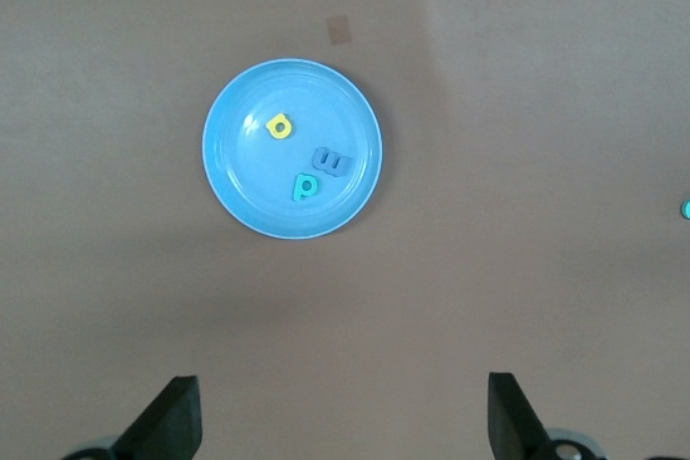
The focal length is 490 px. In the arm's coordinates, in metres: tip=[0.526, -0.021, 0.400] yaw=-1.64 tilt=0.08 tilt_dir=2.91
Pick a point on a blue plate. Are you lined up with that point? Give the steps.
Blue plate: pixel (290, 133)
Spot straight below the gripper: (372, 195)
Offset right in the picture ≈ -0.091 m
Offset up in the picture ≈ 0.073 m
Picture right, in the arm's axes = (cos(yaw), sin(yaw)) = (cos(-1.64), sin(-1.64)) = (-0.069, -0.998)
Picture up, in the arm's axes = (-sin(yaw), cos(yaw)) = (0.998, -0.069)
Move = offset right · picture right + offset up · picture up = -0.091 · (-0.069, -0.998) + 0.073 · (0.998, -0.069) = (0.079, 0.086) m
New position = tip + move = (0.526, -0.021) + (0.079, 0.086) = (0.605, 0.065) m
Distance to move = √(0.079² + 0.086²) = 0.117 m
Lined up (within 0.02 m)? 0.117 ≥ 0.02, so no
